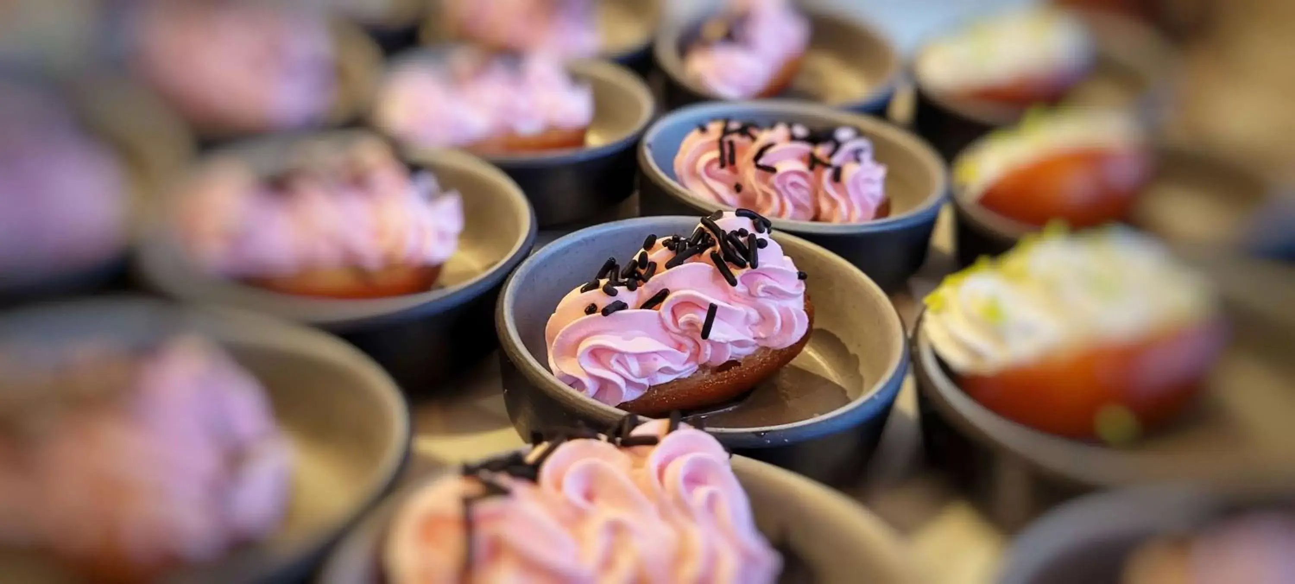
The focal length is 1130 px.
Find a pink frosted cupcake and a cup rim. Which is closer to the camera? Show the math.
Pink frosted cupcake: pixel (323, 223), depth ≈ 28.2 cm
Cup rim: pixel (604, 409), depth ≈ 23.4 cm
Comparison: 23.4 < 28.2
Closer: cup rim
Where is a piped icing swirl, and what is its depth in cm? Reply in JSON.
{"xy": [1062, 300], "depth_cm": 26.9}
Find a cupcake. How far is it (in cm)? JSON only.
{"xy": [1078, 333], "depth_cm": 26.2}
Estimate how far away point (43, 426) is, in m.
0.160
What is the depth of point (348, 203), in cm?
28.9
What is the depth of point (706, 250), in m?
0.279
